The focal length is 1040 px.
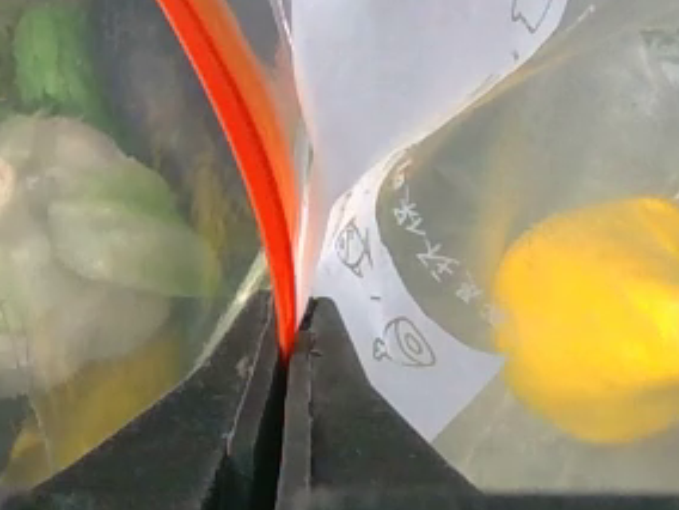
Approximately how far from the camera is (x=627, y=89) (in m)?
0.371

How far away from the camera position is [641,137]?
363mm

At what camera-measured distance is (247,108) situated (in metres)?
0.121

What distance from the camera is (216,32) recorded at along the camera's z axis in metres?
0.116

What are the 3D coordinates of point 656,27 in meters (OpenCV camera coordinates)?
(0.113, -0.081, 0.365)

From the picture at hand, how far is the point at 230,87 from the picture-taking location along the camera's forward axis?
0.400 feet

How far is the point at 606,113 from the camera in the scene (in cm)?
36.4

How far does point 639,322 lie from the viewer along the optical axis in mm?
271

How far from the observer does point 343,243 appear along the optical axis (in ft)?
0.430

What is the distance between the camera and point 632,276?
0.911 ft
